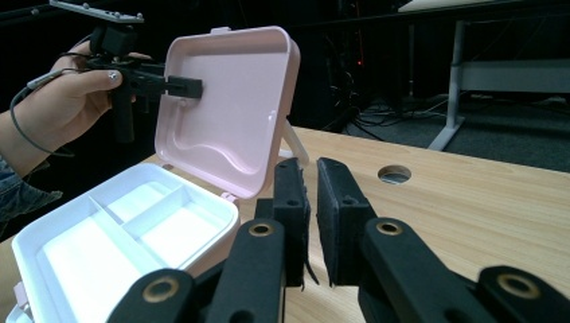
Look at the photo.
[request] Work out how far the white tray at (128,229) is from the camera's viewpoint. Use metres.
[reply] 0.286 metres
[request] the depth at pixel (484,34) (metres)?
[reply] 1.640 metres
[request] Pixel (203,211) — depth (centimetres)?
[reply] 31.0 centimetres
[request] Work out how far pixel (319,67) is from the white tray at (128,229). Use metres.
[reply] 1.571 metres
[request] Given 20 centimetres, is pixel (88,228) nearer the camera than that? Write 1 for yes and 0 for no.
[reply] 0
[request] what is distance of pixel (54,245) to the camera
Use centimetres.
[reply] 31.7 centimetres
